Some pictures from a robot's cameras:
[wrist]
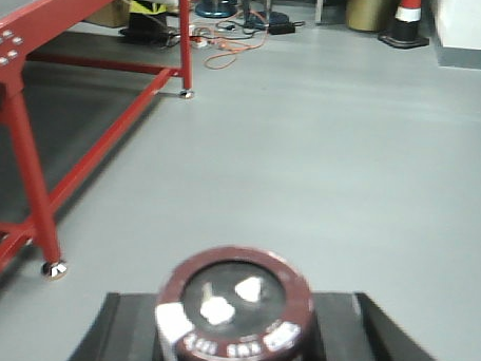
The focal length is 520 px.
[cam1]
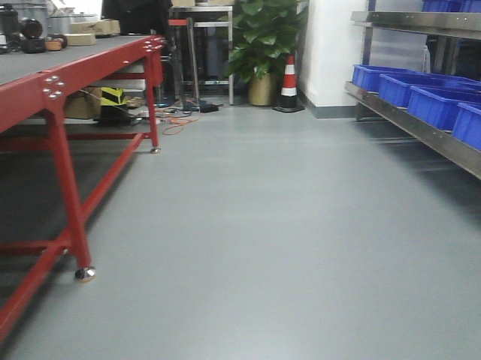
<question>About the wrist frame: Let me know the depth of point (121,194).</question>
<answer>1.95 m</answer>
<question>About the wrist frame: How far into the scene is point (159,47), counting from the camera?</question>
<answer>3.18 m</answer>
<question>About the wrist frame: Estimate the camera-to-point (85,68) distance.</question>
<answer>2.92 m</answer>
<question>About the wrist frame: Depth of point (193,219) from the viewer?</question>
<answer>1.83 m</answer>
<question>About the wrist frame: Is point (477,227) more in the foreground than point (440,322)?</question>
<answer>Nope</answer>
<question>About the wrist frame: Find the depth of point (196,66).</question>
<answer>2.96 m</answer>
